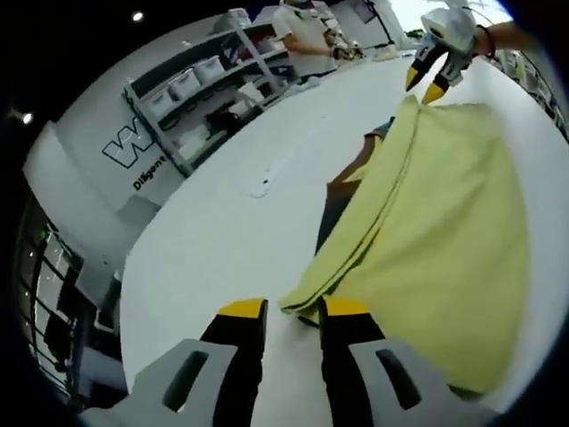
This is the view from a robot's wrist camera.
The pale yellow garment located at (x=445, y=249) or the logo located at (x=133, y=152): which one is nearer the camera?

the pale yellow garment

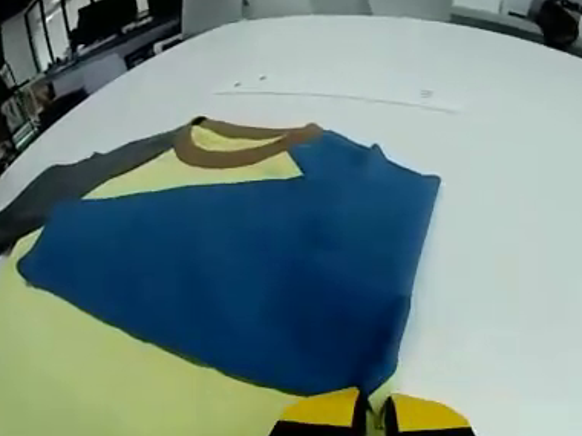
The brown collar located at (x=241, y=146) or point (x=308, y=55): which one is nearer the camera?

the brown collar located at (x=241, y=146)

